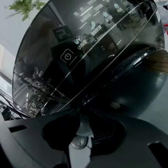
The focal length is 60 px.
1. Please report the distance between the lens and the washing machine door seen at (x=93, y=43).
A. 124 mm
B. 28 mm
C. 46 mm
D. 75 mm
D
2. does the camera sit more than 110 mm from the spot at (x=51, y=50)
A. No
B. Yes
A
3. Tell me how far it is between the spot at (x=48, y=80) and the spot at (x=63, y=69).
A. 72 mm
B. 34 mm
C. 17 mm
B
4. Please give distance of the spot at (x=90, y=33) from the washing machine door seen at (x=93, y=43). Report lengths in millimetres.
15 mm
5. Compute the norm of the vector from the spot at (x=51, y=50) to the spot at (x=48, y=28).
A. 29 mm
B. 6 mm
C. 3 mm
D. 13 mm
A
